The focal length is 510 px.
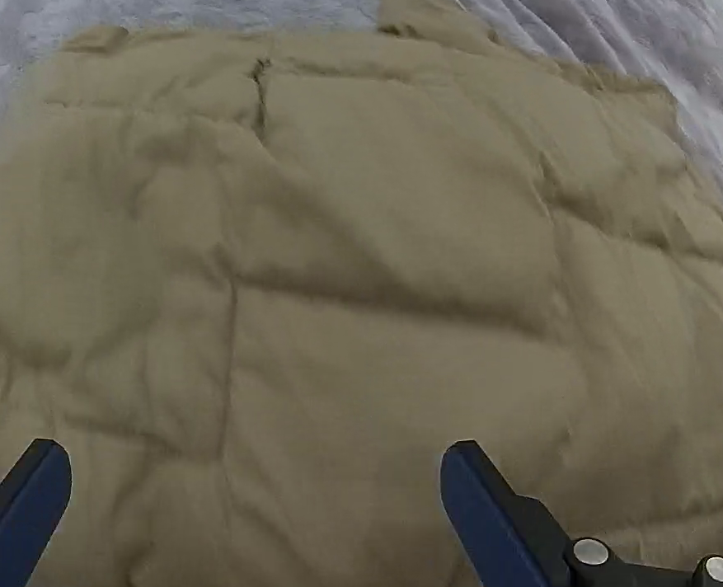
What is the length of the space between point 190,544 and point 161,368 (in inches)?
2.26

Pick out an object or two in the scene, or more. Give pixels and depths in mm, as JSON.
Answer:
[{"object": "folded tan jacket", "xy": [332, 270], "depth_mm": 163}]

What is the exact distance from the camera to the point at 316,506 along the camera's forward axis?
0.14m

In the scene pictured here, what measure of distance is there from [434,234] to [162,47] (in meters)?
0.14

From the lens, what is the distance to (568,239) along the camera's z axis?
0.19 m

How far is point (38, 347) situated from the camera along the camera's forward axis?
0.14 metres

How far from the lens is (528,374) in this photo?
16.1cm

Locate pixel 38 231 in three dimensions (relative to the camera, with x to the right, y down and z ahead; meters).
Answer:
(-0.116, -0.024, 0.158)

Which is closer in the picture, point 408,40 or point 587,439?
point 587,439

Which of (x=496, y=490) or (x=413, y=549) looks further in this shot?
(x=413, y=549)

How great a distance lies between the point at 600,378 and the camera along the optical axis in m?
0.17

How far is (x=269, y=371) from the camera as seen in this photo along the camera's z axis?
0.15 metres

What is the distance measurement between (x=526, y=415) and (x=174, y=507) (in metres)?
0.11

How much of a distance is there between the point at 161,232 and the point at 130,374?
52mm

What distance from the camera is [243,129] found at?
182mm

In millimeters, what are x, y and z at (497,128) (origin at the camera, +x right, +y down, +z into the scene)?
(58, -66, 197)

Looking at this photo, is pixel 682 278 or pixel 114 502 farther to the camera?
pixel 682 278

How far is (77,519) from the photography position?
129 millimetres
